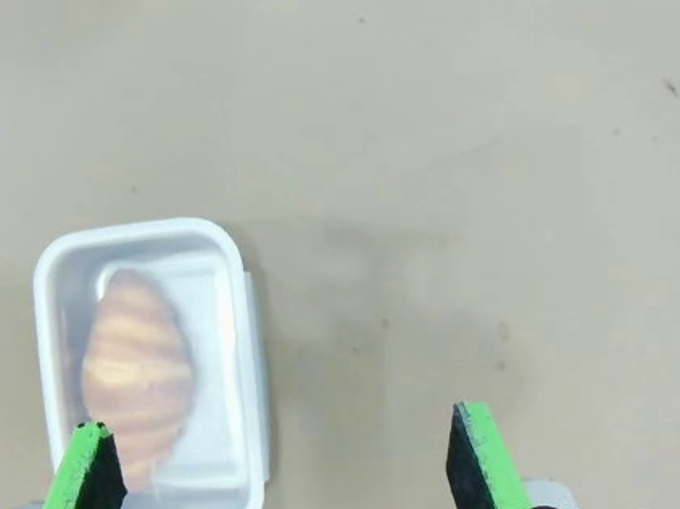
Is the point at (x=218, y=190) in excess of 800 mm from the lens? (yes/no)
No.
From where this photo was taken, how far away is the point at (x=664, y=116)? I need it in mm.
383 mm.
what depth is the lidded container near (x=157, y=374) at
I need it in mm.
348 mm.
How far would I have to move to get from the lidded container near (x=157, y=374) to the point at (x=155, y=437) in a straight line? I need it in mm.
41 mm.
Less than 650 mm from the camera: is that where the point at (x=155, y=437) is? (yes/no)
Yes.
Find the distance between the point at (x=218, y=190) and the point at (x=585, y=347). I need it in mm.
271 mm.
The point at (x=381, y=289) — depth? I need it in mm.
379 mm.
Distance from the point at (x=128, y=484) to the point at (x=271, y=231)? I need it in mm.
195 mm.
